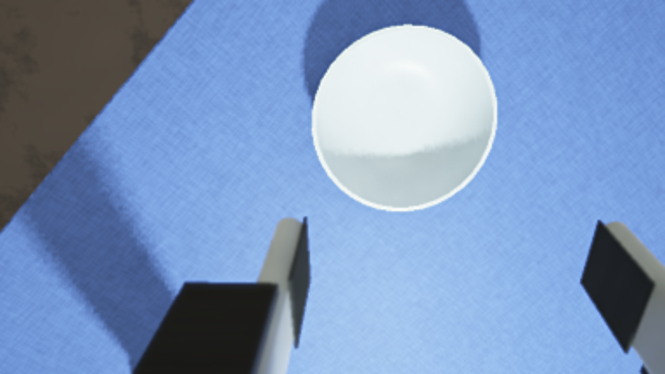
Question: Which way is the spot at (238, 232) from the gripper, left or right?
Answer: left

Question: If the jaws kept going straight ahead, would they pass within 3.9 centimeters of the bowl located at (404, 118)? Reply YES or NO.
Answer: NO

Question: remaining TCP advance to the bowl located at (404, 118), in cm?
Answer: 26.1

